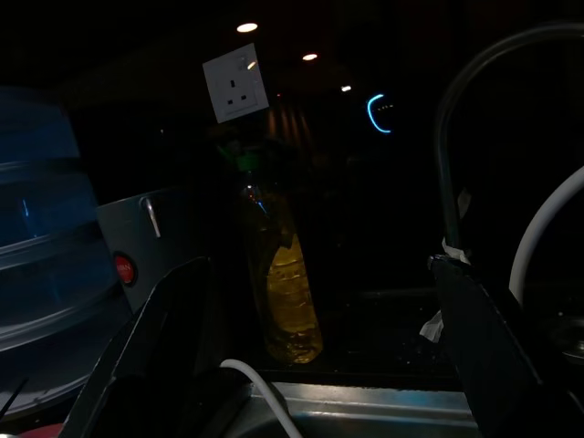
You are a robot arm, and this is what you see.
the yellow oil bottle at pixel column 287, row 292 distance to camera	44.7 cm
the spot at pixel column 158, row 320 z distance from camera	7.3 cm
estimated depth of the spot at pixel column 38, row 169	49.9 cm
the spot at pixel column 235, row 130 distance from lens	49.6 cm
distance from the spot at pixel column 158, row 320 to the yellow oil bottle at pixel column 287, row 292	38.3 cm
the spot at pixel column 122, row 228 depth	43.4 cm
